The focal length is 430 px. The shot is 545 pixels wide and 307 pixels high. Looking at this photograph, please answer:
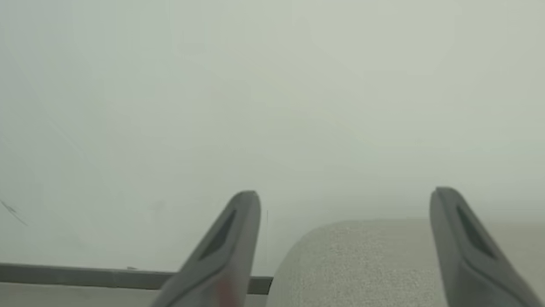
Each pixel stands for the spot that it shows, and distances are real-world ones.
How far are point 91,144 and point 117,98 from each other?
0.104 metres

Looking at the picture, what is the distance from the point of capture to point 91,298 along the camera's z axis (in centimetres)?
90.0

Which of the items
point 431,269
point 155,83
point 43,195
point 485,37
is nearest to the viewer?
point 431,269

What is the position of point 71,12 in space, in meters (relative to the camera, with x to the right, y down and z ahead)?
(-0.282, -0.196, 0.682)

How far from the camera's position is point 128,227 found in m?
0.855

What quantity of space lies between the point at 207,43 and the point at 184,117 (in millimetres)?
128

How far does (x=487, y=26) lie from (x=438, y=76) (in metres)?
0.092

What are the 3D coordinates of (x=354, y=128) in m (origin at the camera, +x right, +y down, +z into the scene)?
(0.135, -0.041, 0.710)

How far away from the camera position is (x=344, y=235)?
0.530 meters

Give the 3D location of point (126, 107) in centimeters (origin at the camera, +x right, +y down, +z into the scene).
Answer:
(-23.1, -7.0, 74.2)

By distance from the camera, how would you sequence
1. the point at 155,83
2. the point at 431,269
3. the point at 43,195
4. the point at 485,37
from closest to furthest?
1. the point at 431,269
2. the point at 485,37
3. the point at 155,83
4. the point at 43,195

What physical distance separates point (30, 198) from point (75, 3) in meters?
0.379

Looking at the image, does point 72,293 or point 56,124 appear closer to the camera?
point 56,124

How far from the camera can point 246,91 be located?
2.311 feet

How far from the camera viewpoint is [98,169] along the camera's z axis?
803 mm

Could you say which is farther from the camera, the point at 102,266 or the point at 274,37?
the point at 102,266

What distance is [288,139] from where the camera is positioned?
0.733 meters

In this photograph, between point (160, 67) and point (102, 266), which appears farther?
point (102, 266)

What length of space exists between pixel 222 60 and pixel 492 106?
0.423m

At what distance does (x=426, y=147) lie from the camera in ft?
2.331

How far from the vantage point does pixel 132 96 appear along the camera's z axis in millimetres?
730

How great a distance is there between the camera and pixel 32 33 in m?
0.703

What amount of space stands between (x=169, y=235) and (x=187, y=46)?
0.365 meters
